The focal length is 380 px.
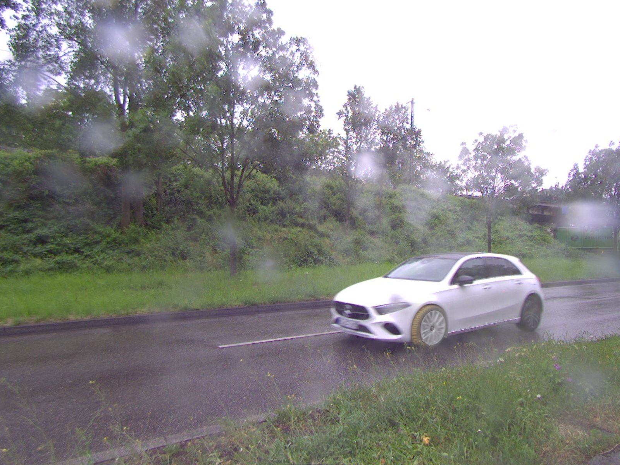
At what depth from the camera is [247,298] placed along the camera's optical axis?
31.9 ft

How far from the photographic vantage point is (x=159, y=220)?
18.2 meters

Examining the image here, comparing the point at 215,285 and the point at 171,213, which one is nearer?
the point at 215,285

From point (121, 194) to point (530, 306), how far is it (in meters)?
16.5

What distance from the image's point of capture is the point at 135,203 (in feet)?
58.0

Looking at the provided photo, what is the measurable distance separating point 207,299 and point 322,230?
13.3 m

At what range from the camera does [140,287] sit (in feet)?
36.1

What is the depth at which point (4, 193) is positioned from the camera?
52.8ft

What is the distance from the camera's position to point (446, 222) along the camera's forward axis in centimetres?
2827

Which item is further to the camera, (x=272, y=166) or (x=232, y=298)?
(x=272, y=166)

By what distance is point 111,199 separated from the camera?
18.9m

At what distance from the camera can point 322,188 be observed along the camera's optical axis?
2542 centimetres

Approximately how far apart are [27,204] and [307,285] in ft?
44.3

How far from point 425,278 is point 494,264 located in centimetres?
147

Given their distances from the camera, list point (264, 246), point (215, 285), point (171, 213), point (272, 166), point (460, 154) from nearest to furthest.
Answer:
1. point (215, 285)
2. point (272, 166)
3. point (264, 246)
4. point (171, 213)
5. point (460, 154)

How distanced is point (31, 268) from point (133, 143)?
597 cm

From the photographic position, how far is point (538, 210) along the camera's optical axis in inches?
1902

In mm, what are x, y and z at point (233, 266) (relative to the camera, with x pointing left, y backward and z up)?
(2759, -13867, -1184)

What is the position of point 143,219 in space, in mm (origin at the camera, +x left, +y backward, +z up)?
(7799, -17950, 560)

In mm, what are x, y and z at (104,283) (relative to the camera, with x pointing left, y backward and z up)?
(6003, -11218, -1434)

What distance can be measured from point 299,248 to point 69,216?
9.92m

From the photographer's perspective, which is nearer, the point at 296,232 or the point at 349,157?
the point at 296,232

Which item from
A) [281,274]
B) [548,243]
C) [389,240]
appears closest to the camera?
[281,274]
